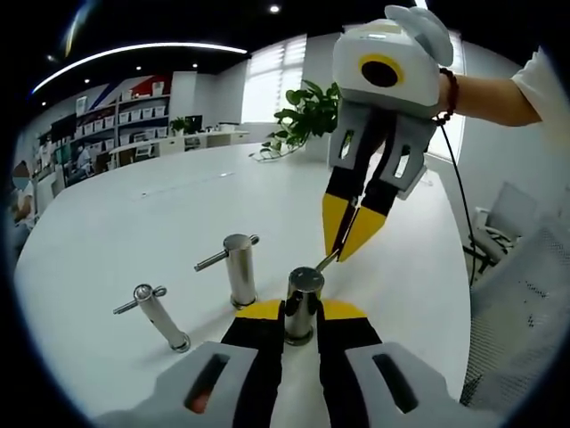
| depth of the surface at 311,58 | 2.23 m. |
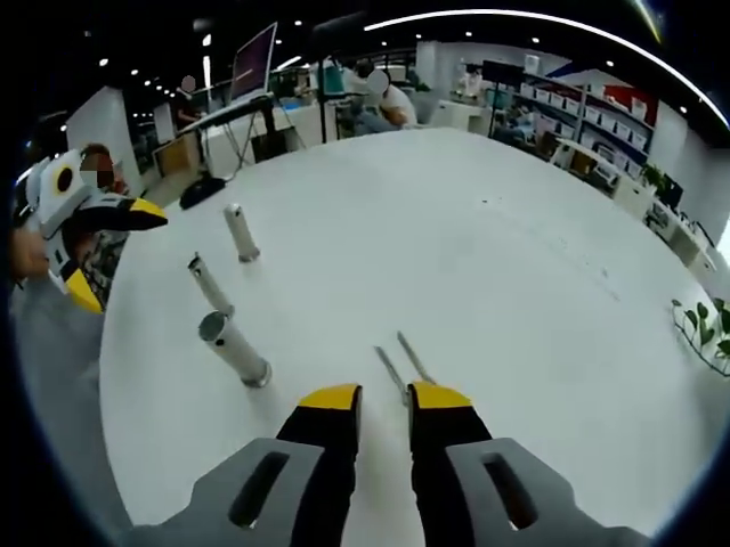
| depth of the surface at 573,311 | 0.19 m. |
